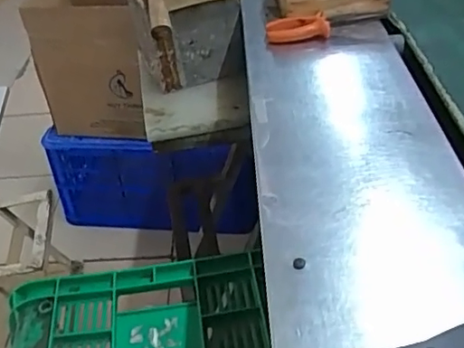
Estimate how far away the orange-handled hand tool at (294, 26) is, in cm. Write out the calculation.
Edges: (265, 32), (330, 24)
Actual size parallel to the image plane ~ 9.1 cm
Size in pixels = sqrt((330 - 265)**2 + (32 - 24)**2) = 65 px
Focal length ~ 560 px
Depth = focal length * actual size / size in pixels = 560 * 9.1 / 65 = 78.4 cm
